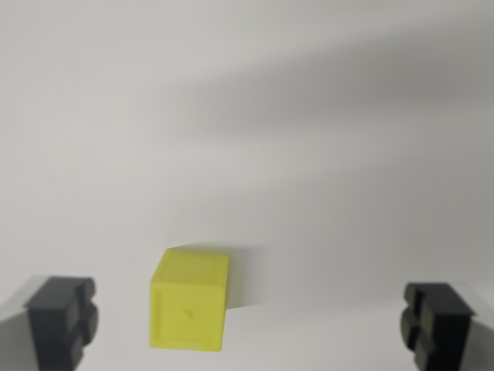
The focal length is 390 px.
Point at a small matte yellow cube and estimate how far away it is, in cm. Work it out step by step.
Position in the image: (189, 278)
Edges: (184, 349), (191, 251)
Size in the image = sqrt((191 - 184)^2 + (349 - 251)^2) = 98 px
Real size: about 7.3 cm
Depth = focal length * real size / size in the image = 390 * 7.3 / 98 = 29.1 cm
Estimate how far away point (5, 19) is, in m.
0.280
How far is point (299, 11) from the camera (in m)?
0.279
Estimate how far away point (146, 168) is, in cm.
30.8
